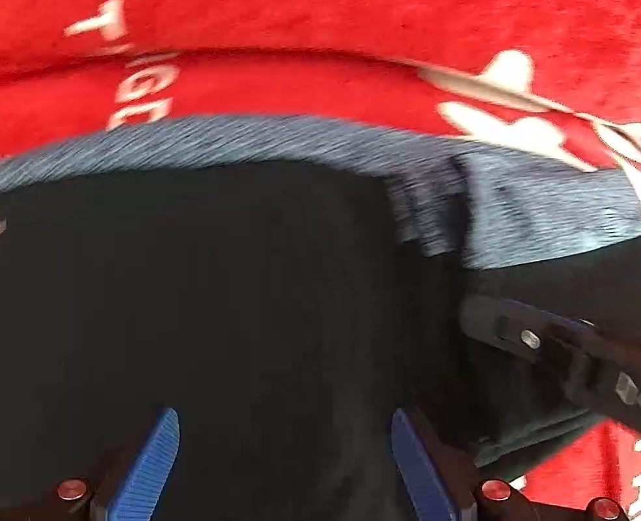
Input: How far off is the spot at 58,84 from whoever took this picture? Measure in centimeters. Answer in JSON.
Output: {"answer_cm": 20.0}
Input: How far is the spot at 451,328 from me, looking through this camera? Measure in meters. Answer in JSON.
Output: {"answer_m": 0.161}
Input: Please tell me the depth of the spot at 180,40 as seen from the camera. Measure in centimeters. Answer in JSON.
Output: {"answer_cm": 19.2}
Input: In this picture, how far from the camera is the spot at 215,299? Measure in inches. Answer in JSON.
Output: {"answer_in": 5.9}
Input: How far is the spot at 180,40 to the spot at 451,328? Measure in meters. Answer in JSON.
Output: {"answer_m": 0.205}
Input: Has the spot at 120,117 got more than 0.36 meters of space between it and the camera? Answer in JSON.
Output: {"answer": false}
